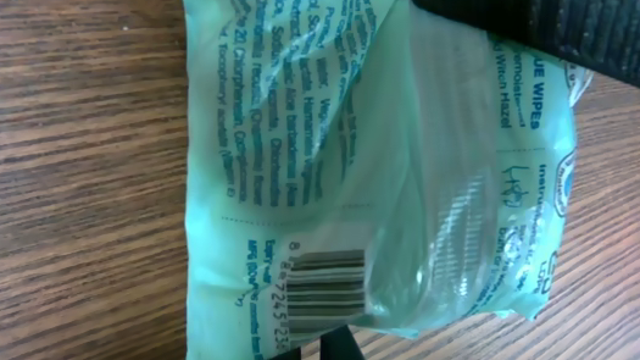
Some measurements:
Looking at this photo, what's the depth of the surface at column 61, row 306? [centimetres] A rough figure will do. 7 centimetres.
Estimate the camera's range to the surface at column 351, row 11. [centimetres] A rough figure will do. 6 centimetres.
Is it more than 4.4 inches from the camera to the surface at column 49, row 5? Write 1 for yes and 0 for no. 0
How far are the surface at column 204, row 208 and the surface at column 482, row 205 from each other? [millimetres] 46 millimetres.
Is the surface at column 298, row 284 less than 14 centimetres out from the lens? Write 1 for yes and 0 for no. 1
